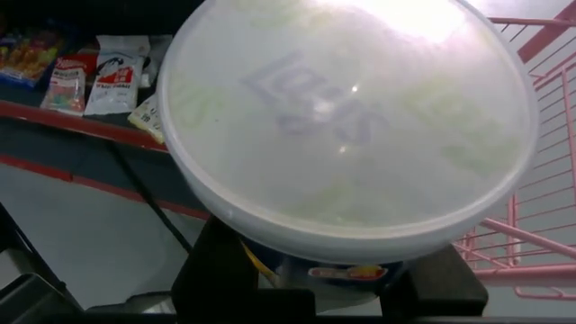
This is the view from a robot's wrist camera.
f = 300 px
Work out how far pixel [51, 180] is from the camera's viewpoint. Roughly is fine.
About 47 inches.
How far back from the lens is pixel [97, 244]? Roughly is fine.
About 43 inches.
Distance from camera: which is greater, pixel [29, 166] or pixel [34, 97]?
Pixel [29, 166].
